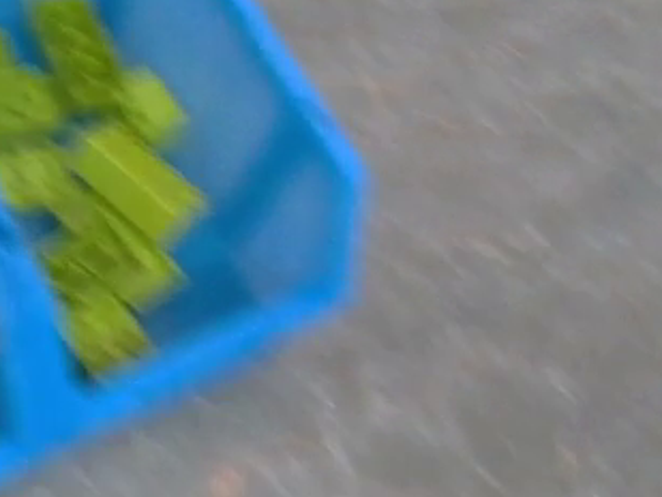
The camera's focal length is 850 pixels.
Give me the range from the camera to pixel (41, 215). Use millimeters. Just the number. 395
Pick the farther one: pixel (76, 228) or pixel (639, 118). pixel (639, 118)
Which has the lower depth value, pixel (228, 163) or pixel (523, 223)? pixel (228, 163)
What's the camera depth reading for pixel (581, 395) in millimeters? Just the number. 498
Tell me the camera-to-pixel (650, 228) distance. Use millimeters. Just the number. 583
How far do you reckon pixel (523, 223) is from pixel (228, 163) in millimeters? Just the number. 212
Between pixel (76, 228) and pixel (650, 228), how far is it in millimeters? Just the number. 377
